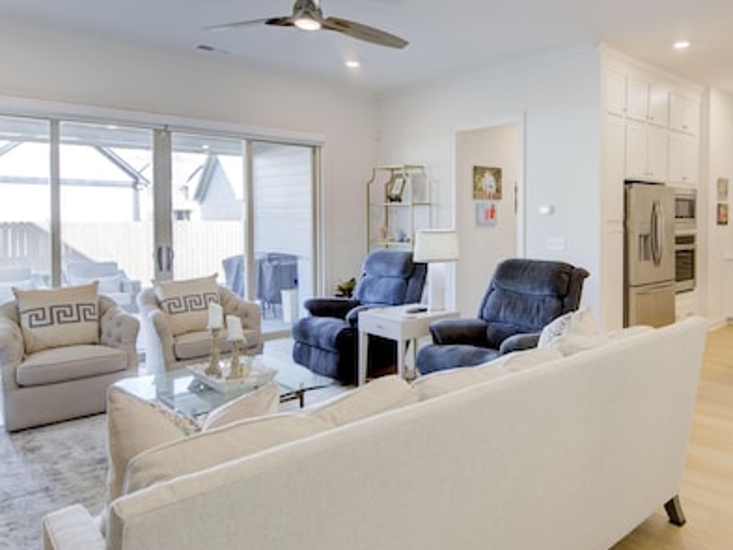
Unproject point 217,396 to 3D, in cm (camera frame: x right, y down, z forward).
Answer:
(-80, 66, 329)

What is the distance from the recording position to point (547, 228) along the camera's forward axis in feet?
18.1

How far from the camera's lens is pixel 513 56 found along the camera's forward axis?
18.3ft

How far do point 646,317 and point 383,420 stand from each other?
5.07 metres

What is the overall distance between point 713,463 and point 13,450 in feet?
13.1

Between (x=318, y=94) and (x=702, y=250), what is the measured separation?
476cm

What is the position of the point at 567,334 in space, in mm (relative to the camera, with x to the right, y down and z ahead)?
(833, 247, 2396)

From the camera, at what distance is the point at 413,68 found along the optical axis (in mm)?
6010

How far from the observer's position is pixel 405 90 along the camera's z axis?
6.85m

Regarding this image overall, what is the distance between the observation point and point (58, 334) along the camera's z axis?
14.2 feet

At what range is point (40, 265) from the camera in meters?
5.28

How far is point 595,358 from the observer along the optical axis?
72.6 inches

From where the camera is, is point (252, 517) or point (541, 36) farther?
point (541, 36)

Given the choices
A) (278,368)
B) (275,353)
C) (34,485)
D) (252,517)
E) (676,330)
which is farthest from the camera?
(275,353)

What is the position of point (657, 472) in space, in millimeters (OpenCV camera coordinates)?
(1192, 809, 2332)

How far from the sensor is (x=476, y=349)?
3965 mm

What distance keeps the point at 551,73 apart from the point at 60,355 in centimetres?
458

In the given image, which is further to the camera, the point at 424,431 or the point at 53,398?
the point at 53,398

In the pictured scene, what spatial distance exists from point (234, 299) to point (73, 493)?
2.24 metres

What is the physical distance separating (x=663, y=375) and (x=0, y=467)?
340cm

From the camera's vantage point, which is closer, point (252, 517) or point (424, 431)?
point (252, 517)

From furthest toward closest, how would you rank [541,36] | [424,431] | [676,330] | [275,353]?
[275,353] > [541,36] > [676,330] > [424,431]

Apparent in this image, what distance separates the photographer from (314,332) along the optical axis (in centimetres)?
506
